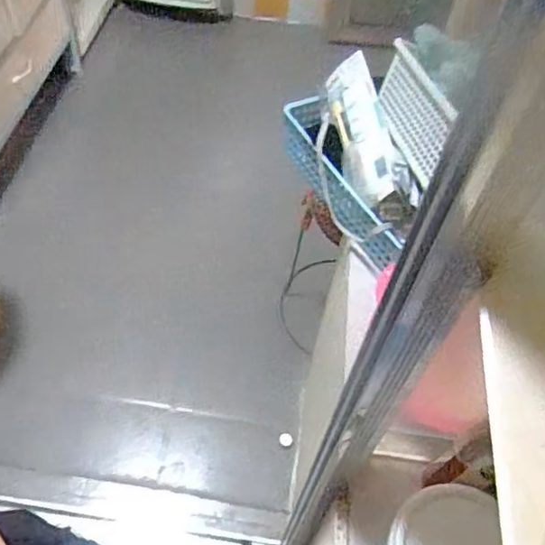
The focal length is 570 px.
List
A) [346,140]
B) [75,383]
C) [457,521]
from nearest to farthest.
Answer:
[457,521]
[346,140]
[75,383]

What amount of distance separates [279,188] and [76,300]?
781mm

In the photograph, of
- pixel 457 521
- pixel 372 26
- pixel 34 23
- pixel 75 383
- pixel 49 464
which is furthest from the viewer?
pixel 372 26

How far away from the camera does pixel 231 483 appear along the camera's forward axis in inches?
51.07

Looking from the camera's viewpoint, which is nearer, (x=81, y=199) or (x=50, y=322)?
(x=50, y=322)

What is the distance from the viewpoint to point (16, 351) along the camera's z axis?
1.429m

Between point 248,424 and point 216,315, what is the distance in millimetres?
339

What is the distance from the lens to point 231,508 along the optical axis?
1.262 meters

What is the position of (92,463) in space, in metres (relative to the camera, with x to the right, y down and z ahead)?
(-0.410, 0.435, 1.298)

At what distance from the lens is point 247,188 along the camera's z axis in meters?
1.996

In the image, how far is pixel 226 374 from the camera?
1.466 metres

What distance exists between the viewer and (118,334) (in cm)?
151.5

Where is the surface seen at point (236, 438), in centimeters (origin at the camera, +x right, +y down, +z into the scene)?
(-8.6, 39.8, 136.9)

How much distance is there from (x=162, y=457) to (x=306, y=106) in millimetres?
863

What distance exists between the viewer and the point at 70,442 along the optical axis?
1.324 m

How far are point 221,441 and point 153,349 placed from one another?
12.26 inches

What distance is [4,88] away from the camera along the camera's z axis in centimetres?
158.2

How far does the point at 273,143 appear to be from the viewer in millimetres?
2165

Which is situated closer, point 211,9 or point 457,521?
point 457,521

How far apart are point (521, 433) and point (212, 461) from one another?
46.08 inches

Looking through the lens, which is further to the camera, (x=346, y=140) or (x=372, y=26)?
(x=372, y=26)

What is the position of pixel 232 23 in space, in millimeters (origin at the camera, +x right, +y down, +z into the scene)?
(-167, -1034, 2365)

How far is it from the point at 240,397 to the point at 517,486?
4.019 ft
